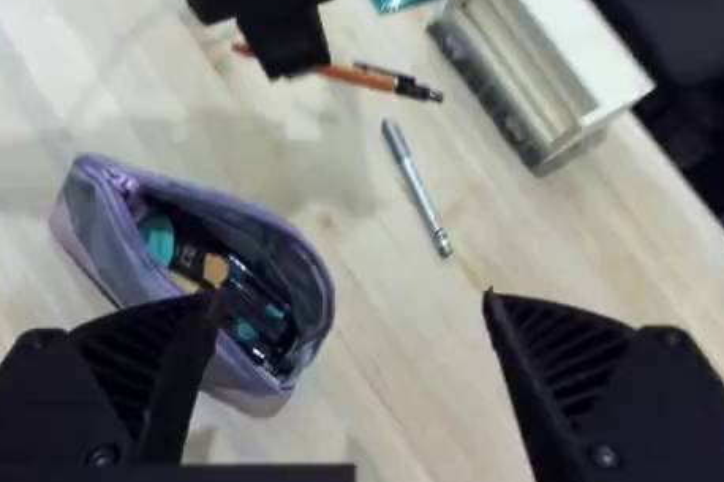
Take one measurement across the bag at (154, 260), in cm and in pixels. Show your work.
Physical span ≈ 22.5 cm
Edge pixels: (54, 210), (320, 343)
Span in pixels = √((320 - 54)² + (343 - 210)²) = 297 px
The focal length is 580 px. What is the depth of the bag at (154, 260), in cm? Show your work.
Distance = focal length · physical span / span in pixels = 580 · 22.5 / 297 = 43.9 cm
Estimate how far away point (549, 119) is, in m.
0.553
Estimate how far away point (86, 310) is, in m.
0.421
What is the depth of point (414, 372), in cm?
47.8
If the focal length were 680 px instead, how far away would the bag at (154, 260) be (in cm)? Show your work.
Distance = focal length · physical span / span in pixels = 680 · 22.5 / 297 = 51.5 cm
